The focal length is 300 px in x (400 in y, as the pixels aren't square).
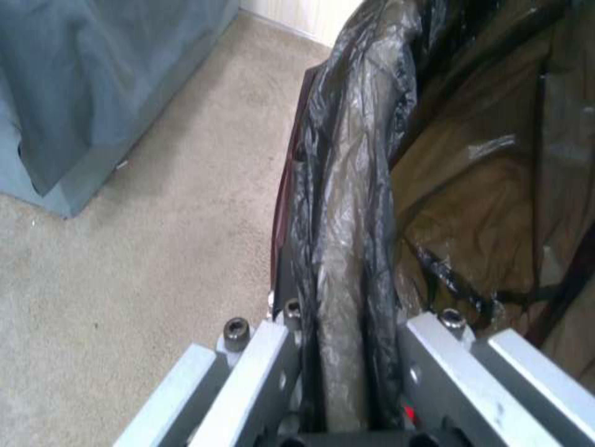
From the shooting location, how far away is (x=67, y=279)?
16.94 inches

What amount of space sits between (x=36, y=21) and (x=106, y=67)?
7.6 cm

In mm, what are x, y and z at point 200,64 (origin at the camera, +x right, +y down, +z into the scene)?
(-243, -310, 765)

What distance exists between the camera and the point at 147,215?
0.52 m

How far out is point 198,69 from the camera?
2.478 feet

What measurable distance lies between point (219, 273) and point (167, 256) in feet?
0.28

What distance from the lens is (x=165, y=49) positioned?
50.8cm

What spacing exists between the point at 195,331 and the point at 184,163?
26.0cm

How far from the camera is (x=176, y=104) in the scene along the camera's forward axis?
67.3cm

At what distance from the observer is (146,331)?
0.43 meters

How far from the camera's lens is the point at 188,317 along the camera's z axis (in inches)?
17.80

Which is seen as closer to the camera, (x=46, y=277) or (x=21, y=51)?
(x=21, y=51)

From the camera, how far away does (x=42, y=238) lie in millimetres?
447

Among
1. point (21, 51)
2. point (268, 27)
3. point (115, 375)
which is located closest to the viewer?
point (21, 51)

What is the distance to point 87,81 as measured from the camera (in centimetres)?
33.9

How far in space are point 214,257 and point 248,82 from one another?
0.41 m

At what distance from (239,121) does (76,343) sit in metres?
0.44

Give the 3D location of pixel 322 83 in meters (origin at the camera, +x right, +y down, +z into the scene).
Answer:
(0.011, -0.048, 0.134)

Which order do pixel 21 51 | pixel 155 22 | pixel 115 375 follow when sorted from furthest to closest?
pixel 155 22
pixel 115 375
pixel 21 51

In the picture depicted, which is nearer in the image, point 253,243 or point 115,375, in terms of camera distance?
point 115,375

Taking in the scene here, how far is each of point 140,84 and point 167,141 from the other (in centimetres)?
17.8

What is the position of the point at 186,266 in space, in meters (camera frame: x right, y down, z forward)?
(-0.177, 0.046, 0.491)

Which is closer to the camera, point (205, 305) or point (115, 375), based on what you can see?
point (115, 375)
